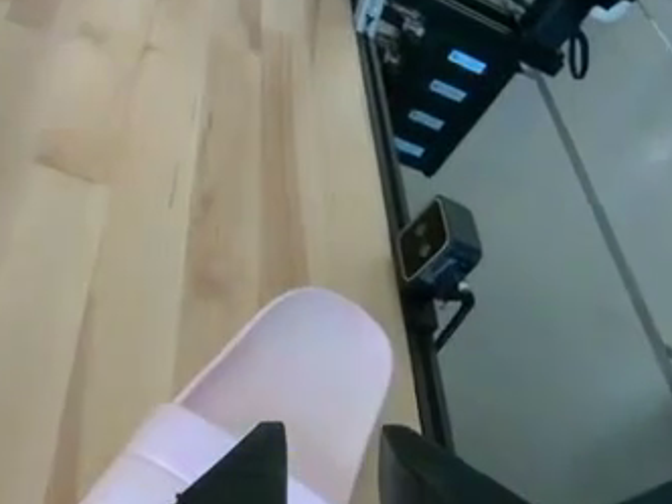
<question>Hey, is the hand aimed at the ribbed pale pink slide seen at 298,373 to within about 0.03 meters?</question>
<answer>nope</answer>
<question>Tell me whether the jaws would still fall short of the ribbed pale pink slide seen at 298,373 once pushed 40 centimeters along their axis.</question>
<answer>nope</answer>
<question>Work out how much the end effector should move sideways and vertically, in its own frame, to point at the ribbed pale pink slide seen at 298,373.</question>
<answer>right by 0.001 meters, down by 0.071 meters</answer>
